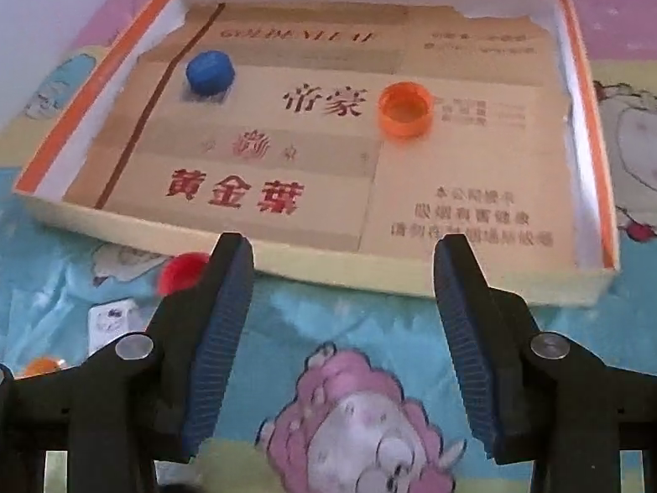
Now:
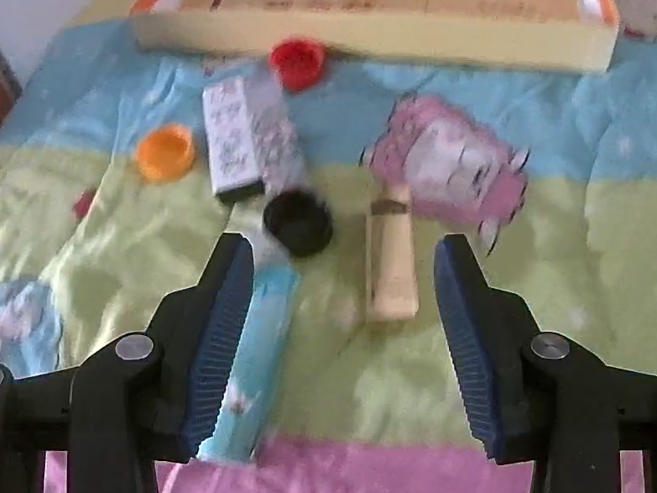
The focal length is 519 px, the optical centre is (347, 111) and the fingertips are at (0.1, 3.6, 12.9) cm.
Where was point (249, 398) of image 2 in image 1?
out of view
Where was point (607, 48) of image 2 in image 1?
[602, 281]
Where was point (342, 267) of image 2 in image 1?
out of view
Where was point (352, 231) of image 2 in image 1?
out of view
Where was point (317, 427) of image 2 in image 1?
out of view
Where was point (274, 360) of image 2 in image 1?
out of view
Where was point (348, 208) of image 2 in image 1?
out of view
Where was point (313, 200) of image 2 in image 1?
out of view
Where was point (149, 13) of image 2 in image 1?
[33, 195]
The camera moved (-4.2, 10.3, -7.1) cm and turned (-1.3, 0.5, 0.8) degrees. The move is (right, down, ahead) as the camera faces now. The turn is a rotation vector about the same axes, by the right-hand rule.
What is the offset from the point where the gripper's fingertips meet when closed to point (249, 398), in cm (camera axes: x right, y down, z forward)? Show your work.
In image 1: out of view, so can't triangulate
Depth by eye ≈ 16.2 cm
Right of the camera ≈ -3.5 cm
Down from the camera ≈ 10.2 cm
Offset = (right, down, depth) - fingertips = (-3.5, 10.2, 16.2) - (0.1, 3.6, 12.9) = (-3.6, 6.6, 3.3) cm
Between the fingers? no
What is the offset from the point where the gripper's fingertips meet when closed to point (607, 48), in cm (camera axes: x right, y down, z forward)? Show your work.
In image 1: (602, 281)
Lens distortion: too large to triangulate
Depth by eye ≈ 26.1 cm
Right of the camera ≈ 14.4 cm
Down from the camera ≈ -3.5 cm
Offset = (right, down, depth) - fingertips = (14.4, -3.5, 26.1) - (0.1, 3.6, 12.9) = (14.3, -7.1, 13.2) cm
Between the fingers? no
